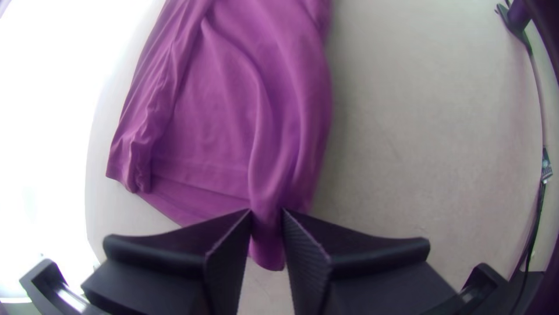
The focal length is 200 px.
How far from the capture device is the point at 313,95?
0.118 metres

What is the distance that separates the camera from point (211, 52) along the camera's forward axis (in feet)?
0.551

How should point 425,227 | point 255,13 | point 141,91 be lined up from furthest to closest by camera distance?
point 141,91
point 255,13
point 425,227

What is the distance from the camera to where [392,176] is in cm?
10.7

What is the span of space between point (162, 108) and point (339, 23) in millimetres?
184

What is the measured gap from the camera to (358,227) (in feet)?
0.374

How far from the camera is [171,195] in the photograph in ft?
0.614

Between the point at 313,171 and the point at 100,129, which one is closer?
the point at 313,171

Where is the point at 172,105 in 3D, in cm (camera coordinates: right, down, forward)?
(-9.7, -5.8, 18.7)

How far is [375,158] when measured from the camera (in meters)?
0.112

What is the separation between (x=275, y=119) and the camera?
13.3cm

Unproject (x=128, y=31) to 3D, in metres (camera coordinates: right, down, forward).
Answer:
(-0.325, -0.308, 0.319)

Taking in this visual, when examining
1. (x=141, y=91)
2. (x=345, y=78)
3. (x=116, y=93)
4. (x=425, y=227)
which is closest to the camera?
(x=425, y=227)

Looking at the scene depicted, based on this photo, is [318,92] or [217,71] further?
[217,71]

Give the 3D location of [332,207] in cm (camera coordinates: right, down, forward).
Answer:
(4.3, 3.0, 12.2)

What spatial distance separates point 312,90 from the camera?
0.118 metres

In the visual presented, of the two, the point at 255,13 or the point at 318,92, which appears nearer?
the point at 318,92

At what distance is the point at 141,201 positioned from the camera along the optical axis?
216 mm

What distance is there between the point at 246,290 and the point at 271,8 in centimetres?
24.1

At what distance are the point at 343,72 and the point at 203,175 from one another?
0.137 m

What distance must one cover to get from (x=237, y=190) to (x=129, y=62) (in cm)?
33.5

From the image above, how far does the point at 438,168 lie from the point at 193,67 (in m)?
0.228

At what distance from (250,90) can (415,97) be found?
119 mm
